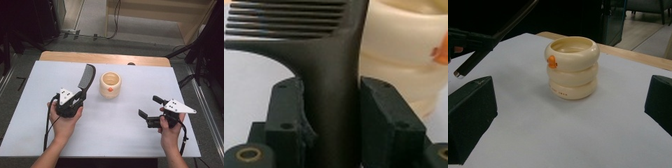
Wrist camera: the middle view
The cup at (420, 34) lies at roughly 19.3cm from the camera.
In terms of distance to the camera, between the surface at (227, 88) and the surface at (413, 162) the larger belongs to the surface at (227, 88).
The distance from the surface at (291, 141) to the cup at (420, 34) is 14.3cm.
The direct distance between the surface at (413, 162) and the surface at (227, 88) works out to 21.2cm.
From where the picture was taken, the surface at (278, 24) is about 9.6cm away.
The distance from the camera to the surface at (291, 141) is 6.8cm.
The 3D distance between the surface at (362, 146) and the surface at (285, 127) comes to 2.7cm.
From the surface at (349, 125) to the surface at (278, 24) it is 3.7cm.
